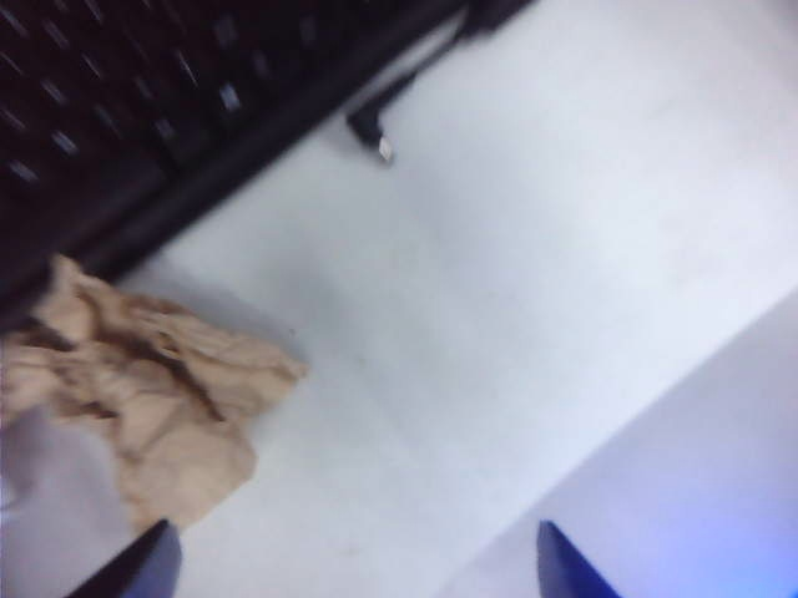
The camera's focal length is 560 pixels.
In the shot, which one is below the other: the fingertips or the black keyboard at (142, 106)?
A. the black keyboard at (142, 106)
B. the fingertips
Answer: B
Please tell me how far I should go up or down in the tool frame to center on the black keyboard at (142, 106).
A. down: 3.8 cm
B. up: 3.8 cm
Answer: B
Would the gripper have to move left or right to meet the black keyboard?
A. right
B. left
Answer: B
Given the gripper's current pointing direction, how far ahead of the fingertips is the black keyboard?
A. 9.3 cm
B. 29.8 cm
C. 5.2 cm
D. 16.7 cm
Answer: D
